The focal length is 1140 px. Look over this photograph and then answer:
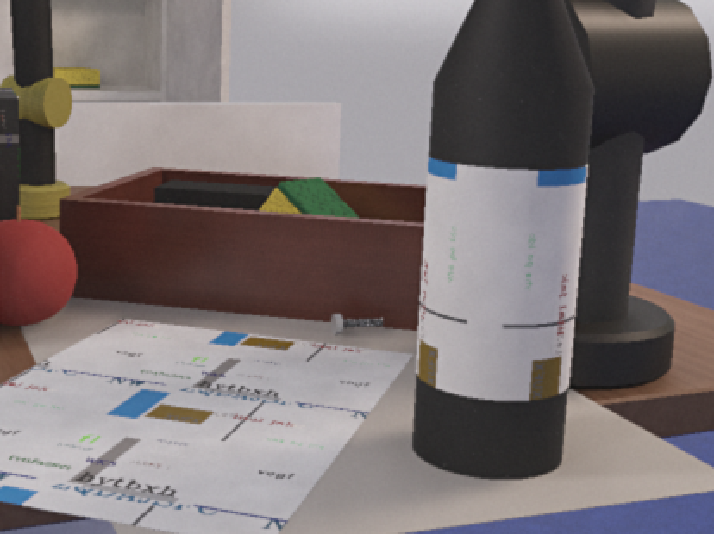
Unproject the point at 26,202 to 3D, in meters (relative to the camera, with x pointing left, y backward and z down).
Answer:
(0.336, -1.137, -0.066)

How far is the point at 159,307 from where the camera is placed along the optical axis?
83.4cm

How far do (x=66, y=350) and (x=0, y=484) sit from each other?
21.1cm

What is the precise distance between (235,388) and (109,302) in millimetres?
217

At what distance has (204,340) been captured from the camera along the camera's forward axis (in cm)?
75.6

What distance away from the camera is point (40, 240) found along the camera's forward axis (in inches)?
29.34

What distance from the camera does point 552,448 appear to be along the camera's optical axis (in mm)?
563

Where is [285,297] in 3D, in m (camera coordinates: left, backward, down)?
(0.052, -0.819, 0.022)

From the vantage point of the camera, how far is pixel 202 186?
0.942 metres

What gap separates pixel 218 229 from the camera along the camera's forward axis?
81.8 cm

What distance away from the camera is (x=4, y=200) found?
2.726ft

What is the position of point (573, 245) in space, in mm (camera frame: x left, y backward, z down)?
(-102, -544, -10)

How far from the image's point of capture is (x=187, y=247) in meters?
0.825

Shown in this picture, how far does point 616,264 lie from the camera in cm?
71.3

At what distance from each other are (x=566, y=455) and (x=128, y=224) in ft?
1.271

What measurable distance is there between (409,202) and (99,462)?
49.0 centimetres
